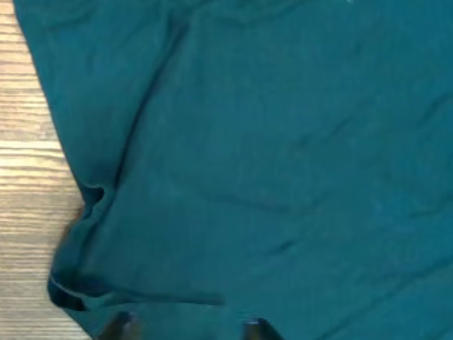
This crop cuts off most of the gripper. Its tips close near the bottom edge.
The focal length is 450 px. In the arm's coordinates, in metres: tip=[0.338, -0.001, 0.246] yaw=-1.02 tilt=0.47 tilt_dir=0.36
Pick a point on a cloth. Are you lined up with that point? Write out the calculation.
Cloth: at (340, 93)
Spot straight below the gripper: (160, 221)
Gap right in the image ≈ 0.143 m
Gap up in the image ≈ 0.103 m
Image right, in the arm's axes = (cos(yaw), sin(yaw)) = (cos(-1.02), sin(-1.02)) = (0.523, -0.852)
Image up, in the arm's axes = (-sin(yaw), cos(yaw)) = (0.852, 0.523)
Move = gap right × image right + gap up × image up = 0.143 × (0.523, -0.852) + 0.103 × (0.852, 0.523) = (0.163, -0.068) m
New position = tip + move = (0.338, -0.001) + (0.163, -0.068) = (0.501, -0.069) m
Distance to move = √(0.163² + (-0.068)²) = 0.177 m
Lined up (within 0.02 m)? 0.177 ≥ 0.02, so no
